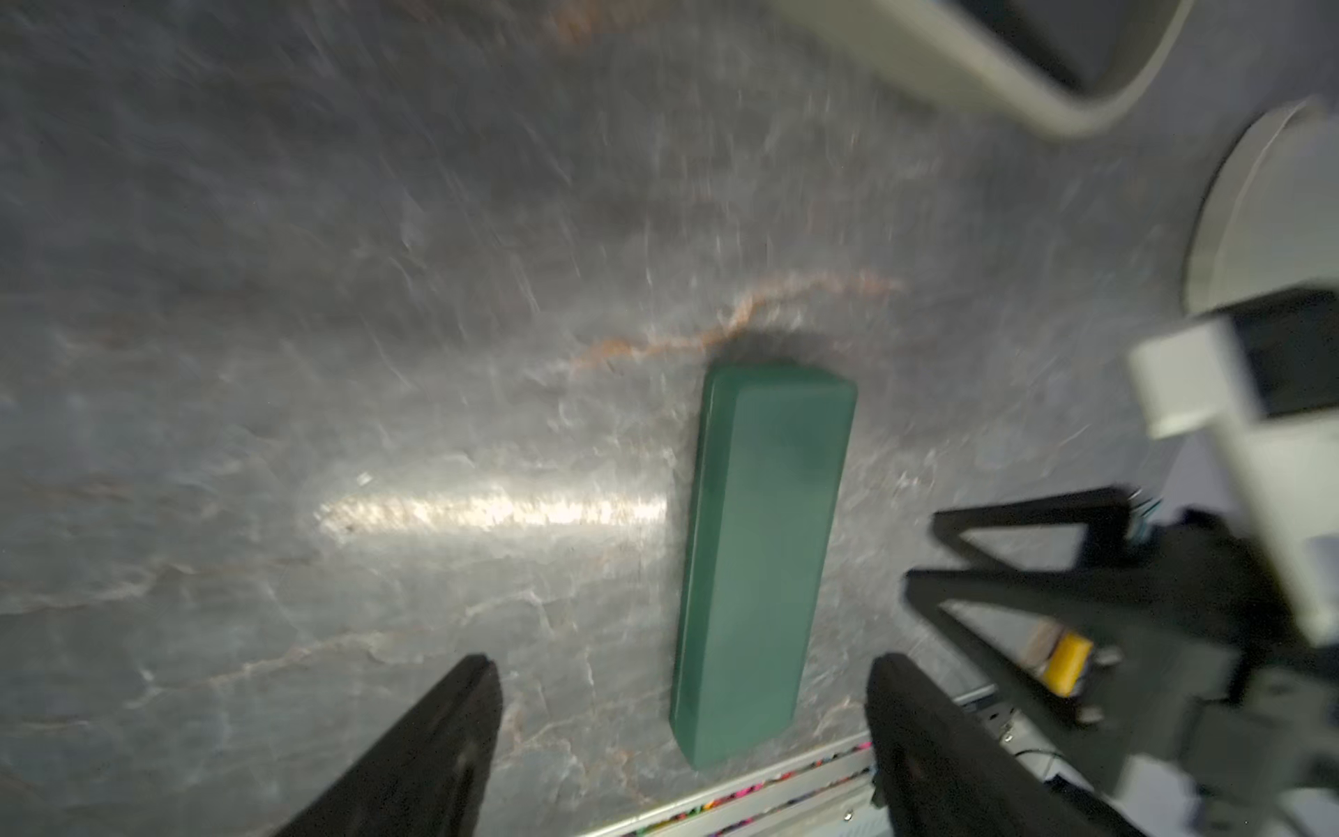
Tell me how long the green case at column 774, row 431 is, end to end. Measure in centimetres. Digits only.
19.9
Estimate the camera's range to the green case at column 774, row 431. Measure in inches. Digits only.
8.0
